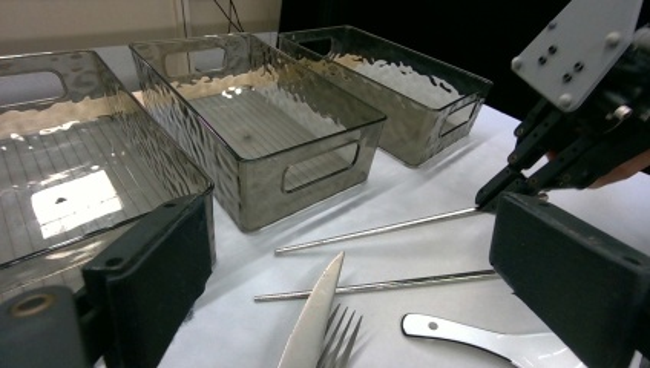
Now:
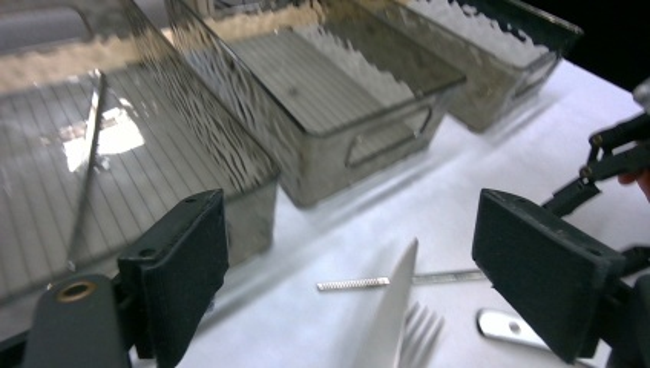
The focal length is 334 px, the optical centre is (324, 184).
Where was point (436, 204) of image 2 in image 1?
[370, 226]
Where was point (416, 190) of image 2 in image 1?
[353, 215]
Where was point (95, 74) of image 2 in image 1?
[68, 126]
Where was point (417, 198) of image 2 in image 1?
[354, 222]
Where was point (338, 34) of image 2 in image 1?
[288, 90]
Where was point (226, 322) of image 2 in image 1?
hidden
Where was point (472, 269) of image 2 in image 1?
[402, 279]
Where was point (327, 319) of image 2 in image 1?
[261, 326]
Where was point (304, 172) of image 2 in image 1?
[243, 196]
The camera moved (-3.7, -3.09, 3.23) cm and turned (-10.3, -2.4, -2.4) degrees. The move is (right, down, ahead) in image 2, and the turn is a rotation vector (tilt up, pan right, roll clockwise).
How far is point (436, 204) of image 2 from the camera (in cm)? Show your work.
Match in image 1: (370, 226)
Lens distortion: small
Corrected for the turn = (370, 226) rotated by (10.3, 2.4, 2.4) degrees = (383, 168)
Shift in x = 383 − 436 = -53 px
Pixels from centre = 383 − 324 = 59 px
Depth = (focal length × move right − pixels from centre × move ahead) ÷ shift = (334 × (-3.7) − 59 × 3.23) ÷ (-53) = (-1235.8 − 190.57) ÷ (-53) = -1426.37 ÷ (-53) = 26.9 cm
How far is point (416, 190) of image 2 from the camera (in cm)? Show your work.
Match in image 1: (353, 215)
Lens distortion: small
Corrected for the turn = (353, 215) rotated by (10.3, 2.4, 2.4) degrees = (367, 156)
Shift in x = 367 − 416 = -49 px
Pixels from centre = 367 − 324 = 43 px
Depth = (focal length × move right − pixels from centre × move ahead) ÷ shift = (334 × (-3.7) − 43 × 3.23) ÷ (-49) = (-1235.8 − 138.89) ÷ (-49) = -1374.69 ÷ (-49) = 28.1 cm
